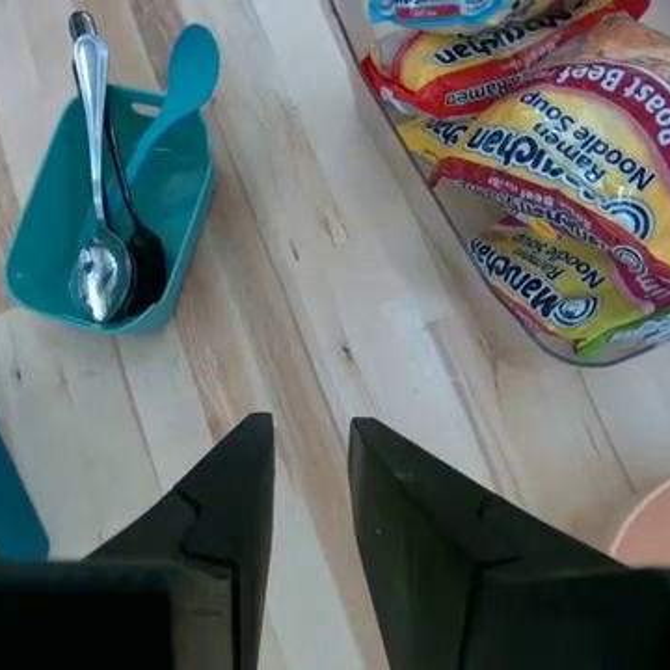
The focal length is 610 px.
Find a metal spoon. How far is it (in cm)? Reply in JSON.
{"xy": [101, 281], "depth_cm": 40.2}
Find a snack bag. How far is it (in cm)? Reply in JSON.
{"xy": [631, 149], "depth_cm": 25.5}
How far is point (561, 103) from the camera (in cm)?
27.1
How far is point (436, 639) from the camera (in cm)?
6.7
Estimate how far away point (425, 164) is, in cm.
33.7
